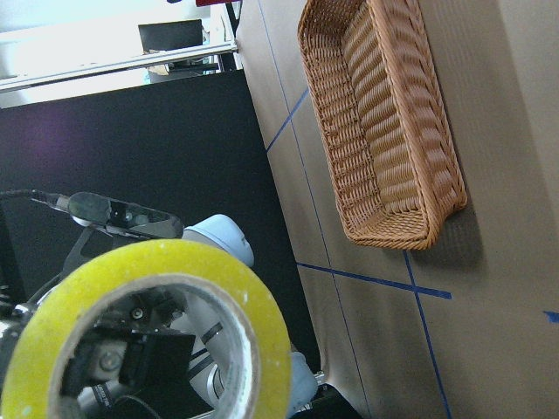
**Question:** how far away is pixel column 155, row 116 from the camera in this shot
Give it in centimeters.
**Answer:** ~138.0 centimeters.

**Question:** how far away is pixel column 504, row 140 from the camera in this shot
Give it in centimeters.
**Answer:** ~36.5 centimeters.

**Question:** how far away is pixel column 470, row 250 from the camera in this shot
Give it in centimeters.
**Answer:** ~45.3 centimeters.

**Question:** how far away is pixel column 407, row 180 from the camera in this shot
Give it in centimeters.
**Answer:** ~52.3 centimeters.

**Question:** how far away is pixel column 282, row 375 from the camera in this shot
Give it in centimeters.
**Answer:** ~24.2 centimeters.

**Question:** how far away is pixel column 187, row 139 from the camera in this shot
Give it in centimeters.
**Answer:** ~139.5 centimeters.

